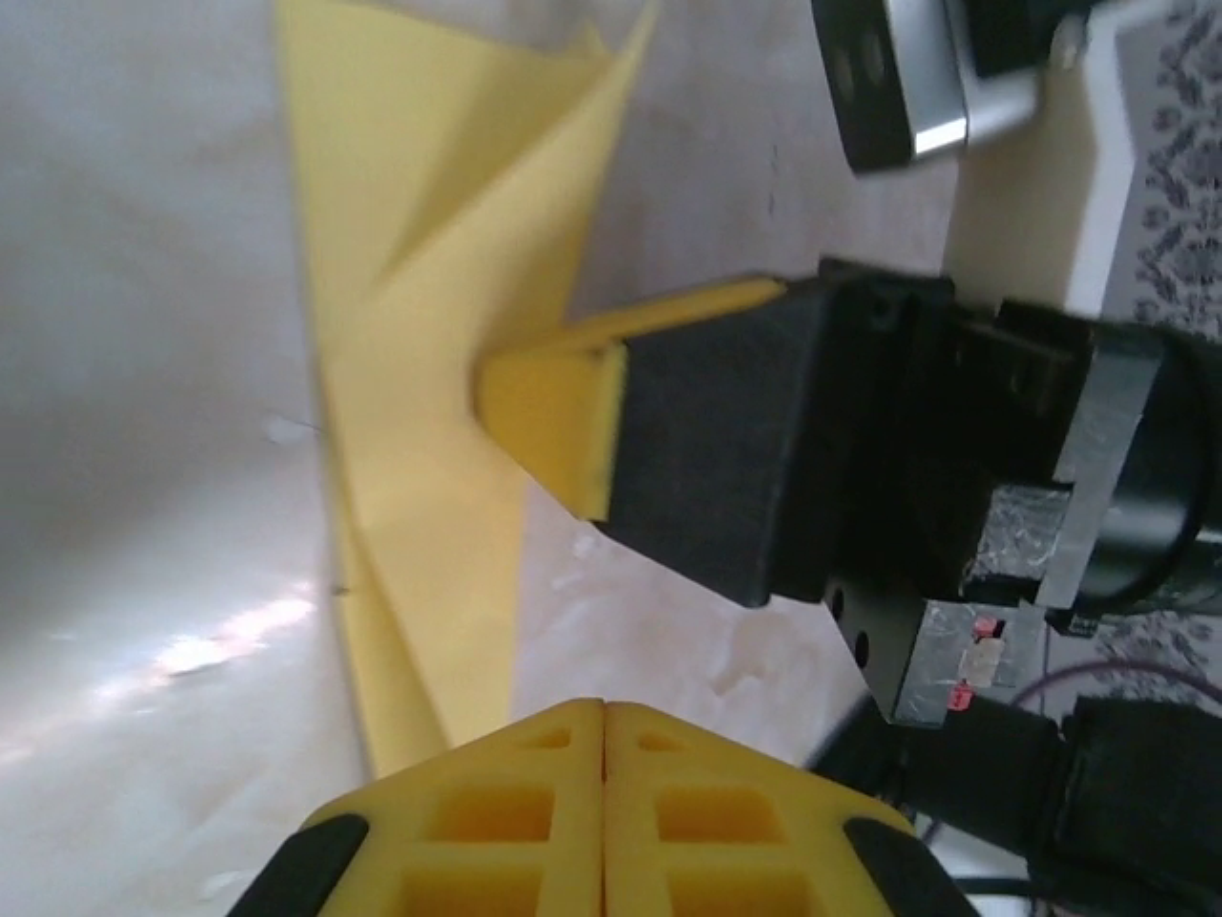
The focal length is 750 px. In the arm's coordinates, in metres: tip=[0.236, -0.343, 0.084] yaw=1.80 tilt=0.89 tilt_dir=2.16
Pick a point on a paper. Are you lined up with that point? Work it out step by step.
Paper: at (451, 153)
Spot straight below the gripper: (321, 606)
Gap right in the image ≈ 0.031 m
Gap up in the image ≈ 0.084 m
Image right, in the arm's axes = (cos(yaw), sin(yaw)) = (cos(1.80), sin(1.80)) = (-0.227, 0.974)
Image up, in the arm's axes = (-sin(yaw), cos(yaw)) = (-0.974, -0.227)
Move = gap right · image right + gap up · image up = 0.031 · (-0.227, 0.974) + 0.084 · (-0.974, -0.227) = (-0.089, 0.011) m
Target = tip + move = (0.236, -0.343) + (-0.089, 0.011) = (0.147, -0.332) m
Length of the move = √((-0.089)² + 0.011²) = 0.090 m
Lined up (within 0.02 m)? 0.090 ≥ 0.02, so no
